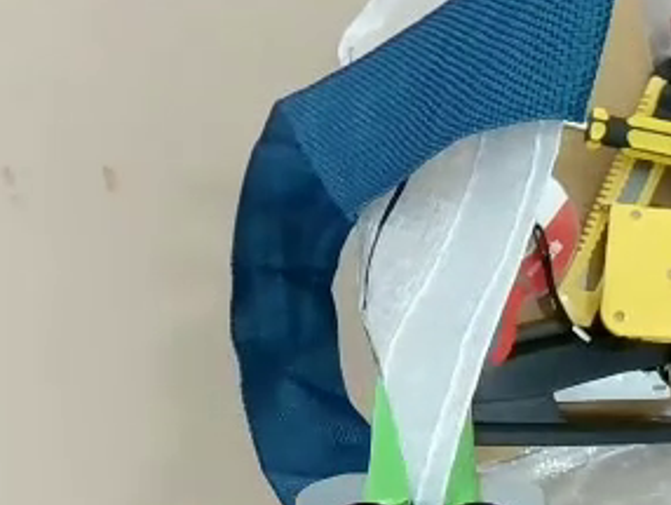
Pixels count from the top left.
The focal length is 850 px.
Which one is farther, camera-wise: the yellow tape measure seen at (667, 273) or point (24, 247)?
Point (24, 247)
What's the range from the camera to point (10, 428) in meters?
About 0.436 m
Identify whichever of point (477, 275) and point (202, 428) lies farther from the camera.
Point (202, 428)
Is point (228, 492) nearer than 0.7 m to the camera or not? Yes or no?
Yes
Given point (547, 297) and point (470, 186), return the one farther from the camera.
Point (547, 297)
Compute the norm of the vector from point (228, 492) to the yellow tape measure seen at (667, 273). Use meters.
About 0.244 m
